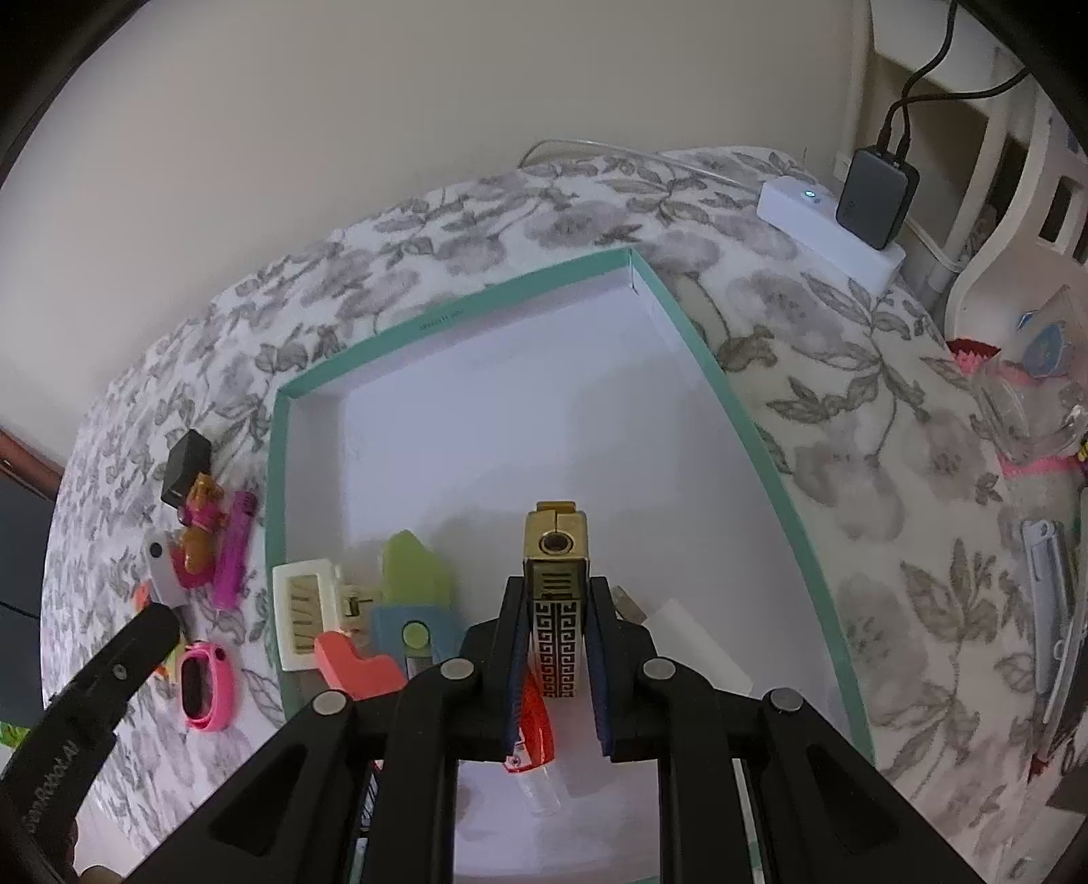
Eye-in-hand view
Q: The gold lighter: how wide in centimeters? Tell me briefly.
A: Probably around 1.4cm.
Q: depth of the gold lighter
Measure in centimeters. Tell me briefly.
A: About 10.7cm from the camera.
